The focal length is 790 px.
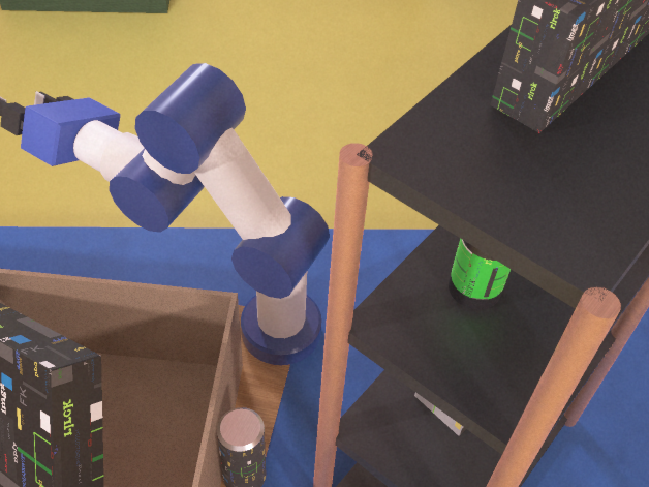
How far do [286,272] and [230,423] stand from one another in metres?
0.182

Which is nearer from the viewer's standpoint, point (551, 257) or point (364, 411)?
point (551, 257)

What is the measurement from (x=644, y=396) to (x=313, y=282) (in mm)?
488

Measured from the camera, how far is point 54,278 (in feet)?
3.151

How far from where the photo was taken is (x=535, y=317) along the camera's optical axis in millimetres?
667

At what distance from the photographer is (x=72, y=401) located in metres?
0.761

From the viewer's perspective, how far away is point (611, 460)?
1025 millimetres

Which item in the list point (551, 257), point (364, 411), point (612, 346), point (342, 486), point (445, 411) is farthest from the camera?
point (342, 486)

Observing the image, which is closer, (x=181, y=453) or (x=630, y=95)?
(x=630, y=95)

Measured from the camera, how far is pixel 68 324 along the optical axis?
40.85 inches

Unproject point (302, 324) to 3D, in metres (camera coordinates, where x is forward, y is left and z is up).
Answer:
(1.082, 0.030, -0.110)

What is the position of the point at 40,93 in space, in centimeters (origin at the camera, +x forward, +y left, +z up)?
(106.9, 38.2, 20.2)

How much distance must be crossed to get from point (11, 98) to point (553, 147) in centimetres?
230.1

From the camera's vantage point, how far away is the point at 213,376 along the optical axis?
1.073 m

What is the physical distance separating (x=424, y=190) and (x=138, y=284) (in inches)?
21.98

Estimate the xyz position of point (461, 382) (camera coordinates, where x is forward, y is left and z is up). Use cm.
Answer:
(62.5, -10.8, -10.9)

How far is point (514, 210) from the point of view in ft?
1.572

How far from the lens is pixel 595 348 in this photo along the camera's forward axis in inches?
18.02

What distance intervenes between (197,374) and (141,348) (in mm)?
84

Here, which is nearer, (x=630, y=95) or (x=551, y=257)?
(x=551, y=257)

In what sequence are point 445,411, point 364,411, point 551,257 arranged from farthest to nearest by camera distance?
1. point 364,411
2. point 445,411
3. point 551,257

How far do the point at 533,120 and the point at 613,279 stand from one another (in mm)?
126

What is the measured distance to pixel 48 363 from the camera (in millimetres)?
750
